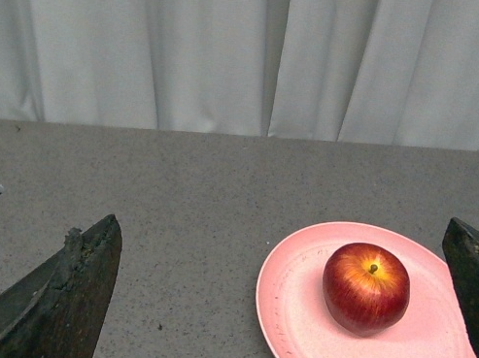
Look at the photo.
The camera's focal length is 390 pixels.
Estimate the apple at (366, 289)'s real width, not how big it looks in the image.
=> I'd estimate 7.7 cm.
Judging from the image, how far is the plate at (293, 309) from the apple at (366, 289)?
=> I'd say 8.6 cm.
